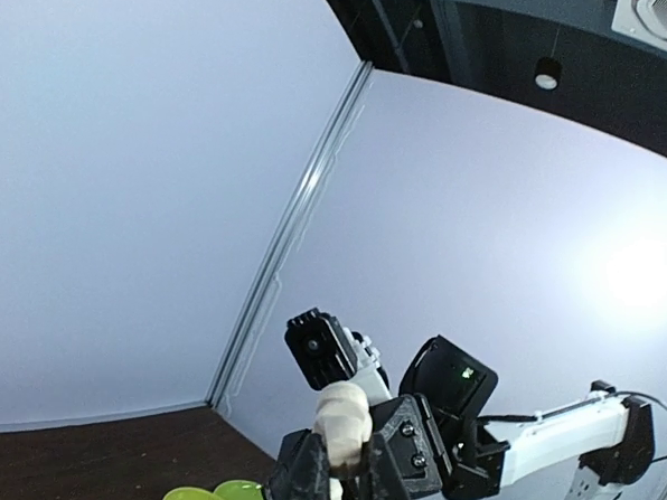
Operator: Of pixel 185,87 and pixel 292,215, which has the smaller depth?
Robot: pixel 185,87
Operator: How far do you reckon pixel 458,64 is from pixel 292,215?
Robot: Straight line: 279.5 centimetres.
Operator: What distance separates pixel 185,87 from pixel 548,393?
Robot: Roughly 83.9 centimetres.
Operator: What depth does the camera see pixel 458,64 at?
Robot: About 290.1 centimetres from the camera.
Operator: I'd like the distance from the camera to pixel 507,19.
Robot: It's roughly 214.8 centimetres from the lens.
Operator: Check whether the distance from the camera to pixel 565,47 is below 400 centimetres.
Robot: yes
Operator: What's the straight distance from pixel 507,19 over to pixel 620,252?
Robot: roughly 236.4 centimetres
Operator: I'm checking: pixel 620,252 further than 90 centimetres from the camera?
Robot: no
